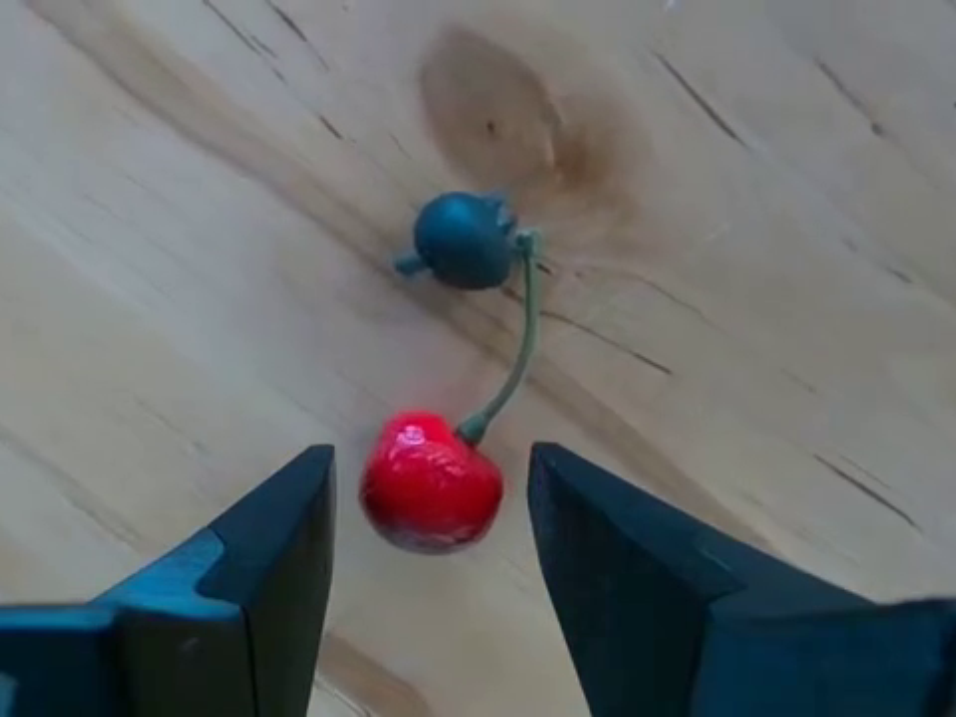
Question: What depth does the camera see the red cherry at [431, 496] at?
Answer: Roughly 9.9 cm.

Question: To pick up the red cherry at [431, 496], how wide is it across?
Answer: Roughly 2.1 cm.

